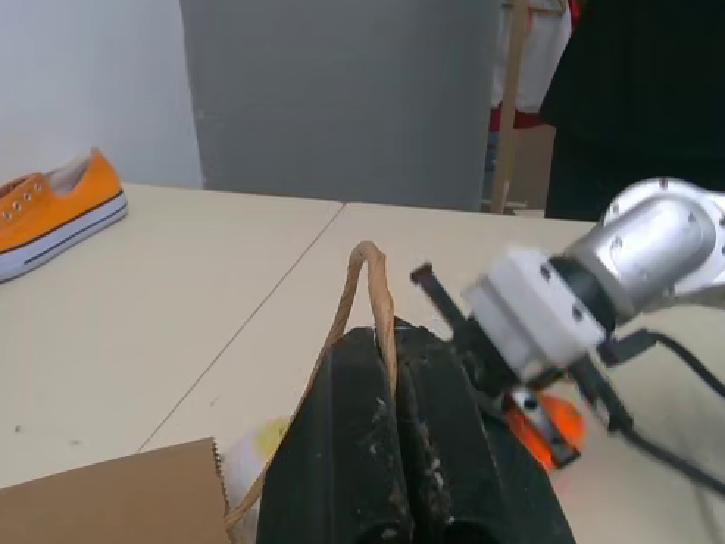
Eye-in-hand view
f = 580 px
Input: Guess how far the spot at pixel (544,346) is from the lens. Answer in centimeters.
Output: Roughly 24.0 centimeters.
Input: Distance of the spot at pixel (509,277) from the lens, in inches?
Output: The depth is 9.8 inches.
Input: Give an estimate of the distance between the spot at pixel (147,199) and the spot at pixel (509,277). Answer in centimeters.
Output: Somewhere around 60.1 centimeters.
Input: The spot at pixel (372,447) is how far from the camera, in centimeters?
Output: I'd estimate 6.1 centimeters.
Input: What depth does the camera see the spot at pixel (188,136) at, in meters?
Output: 0.995 meters.
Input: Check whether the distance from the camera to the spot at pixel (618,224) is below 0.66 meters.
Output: yes
